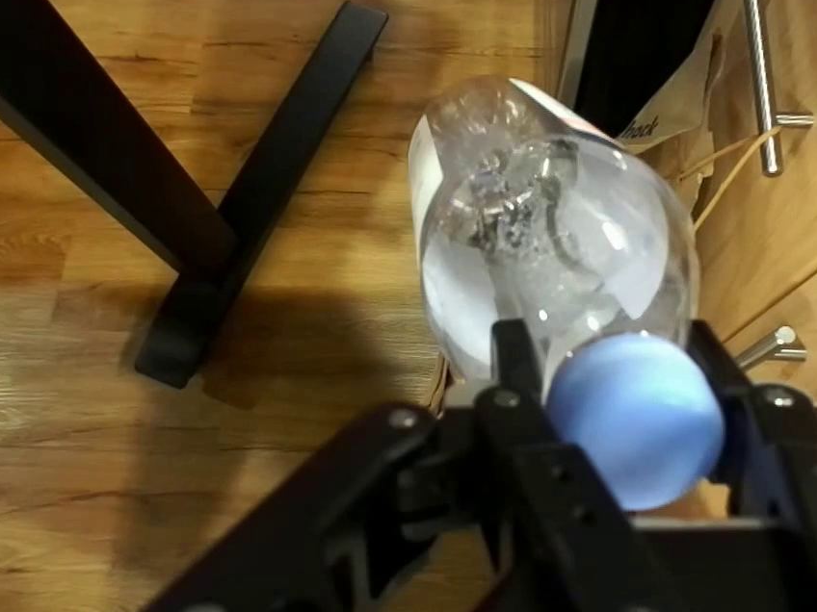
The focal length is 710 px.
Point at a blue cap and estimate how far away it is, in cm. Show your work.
Pixel: (636, 420)
Edge pixels: (584, 348), (698, 480)
Size in pixels = sqrt((698 - 584)^2 + (480 - 348)^2) = 174 px
Actual size ≈ 3.4 cm
Distance from the camera = focal length * actual size / size in pixels = 710 * 3.4 / 174 = 13.9 cm
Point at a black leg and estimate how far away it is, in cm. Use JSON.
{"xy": [75, 116], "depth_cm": 59.3}
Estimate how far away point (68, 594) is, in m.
0.938
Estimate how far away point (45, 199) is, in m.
1.114
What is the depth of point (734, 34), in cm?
49.0
